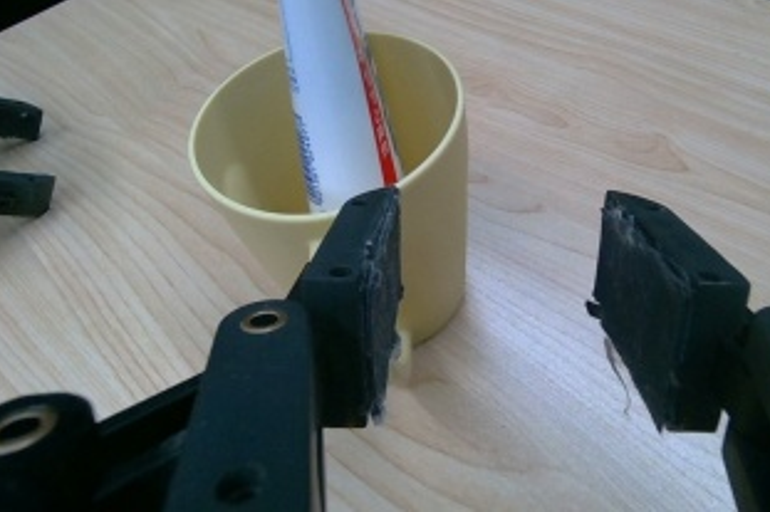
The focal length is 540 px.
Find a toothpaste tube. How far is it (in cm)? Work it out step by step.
Location: (350, 159)
Edge pixels: (290, 67), (366, 54)
Span in the image = sqrt((366 - 290)^2 + (67 - 54)^2) = 77 px
Physical span: about 2.2 cm
Distance from the camera = focal length * physical span / span in the image = 540 * 2.2 / 77 = 15.4 cm
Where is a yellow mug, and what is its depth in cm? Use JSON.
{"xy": [243, 159], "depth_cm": 19.0}
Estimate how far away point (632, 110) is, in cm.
30.0
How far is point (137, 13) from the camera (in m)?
0.426
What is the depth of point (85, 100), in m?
0.360
